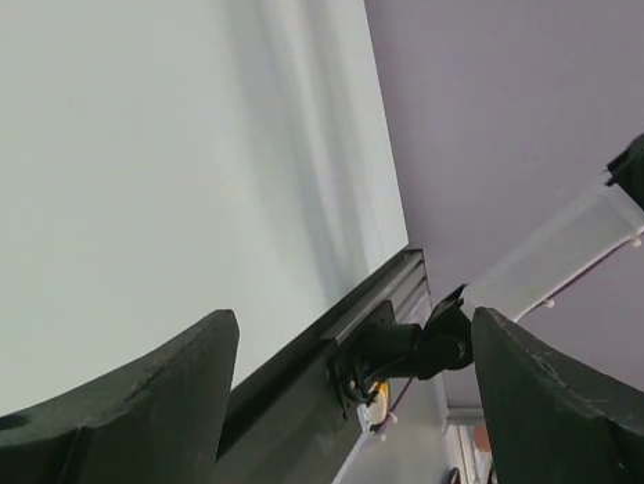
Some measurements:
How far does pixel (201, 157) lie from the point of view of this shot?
415mm
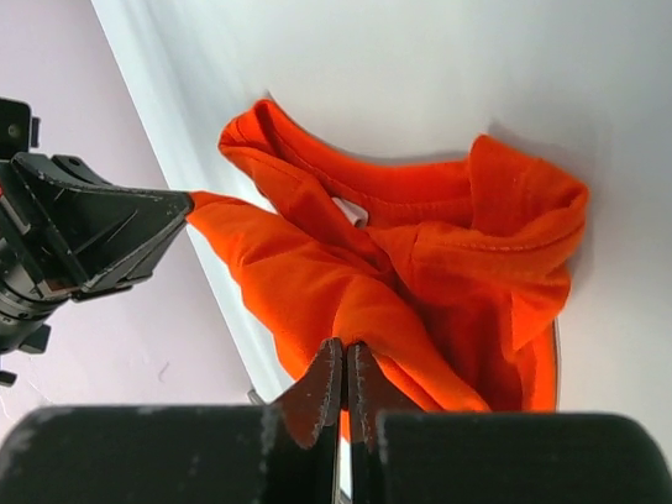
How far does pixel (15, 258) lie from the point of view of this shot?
325mm
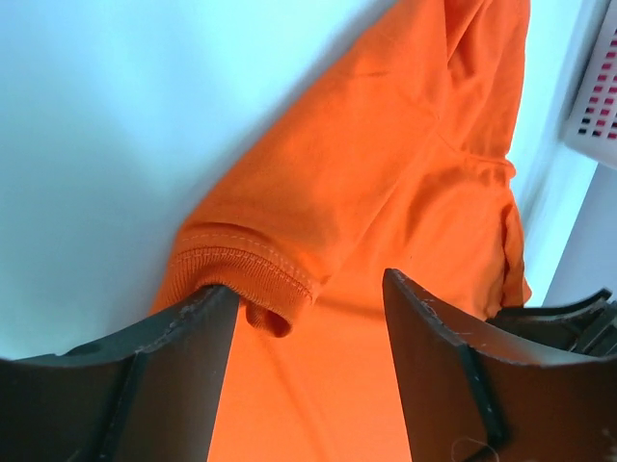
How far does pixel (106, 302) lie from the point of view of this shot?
121mm
